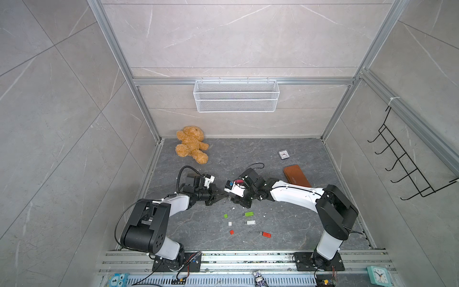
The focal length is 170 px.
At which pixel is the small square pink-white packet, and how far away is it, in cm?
(284, 154), 111.2 cm
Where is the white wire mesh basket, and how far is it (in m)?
(206, 99), 0.954 m
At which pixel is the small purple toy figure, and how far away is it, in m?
(259, 281), 0.683 m
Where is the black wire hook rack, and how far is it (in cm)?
(424, 189), 59.2 cm
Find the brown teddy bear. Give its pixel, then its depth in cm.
(191, 137), 111.3 cm
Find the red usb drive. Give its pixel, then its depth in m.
(266, 234), 0.821 m
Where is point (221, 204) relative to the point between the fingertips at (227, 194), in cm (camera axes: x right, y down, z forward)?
-3.6, 6.7, 5.2
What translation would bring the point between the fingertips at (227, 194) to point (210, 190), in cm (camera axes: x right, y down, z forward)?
-7.9, -3.1, -5.9
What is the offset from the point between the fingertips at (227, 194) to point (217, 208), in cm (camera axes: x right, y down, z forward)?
-5.2, 8.1, 3.8
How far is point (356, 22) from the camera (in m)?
0.75
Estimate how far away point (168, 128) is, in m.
1.19
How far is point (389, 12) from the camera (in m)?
0.72
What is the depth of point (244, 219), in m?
0.88
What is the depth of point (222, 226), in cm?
84.8
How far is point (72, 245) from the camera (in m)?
0.62
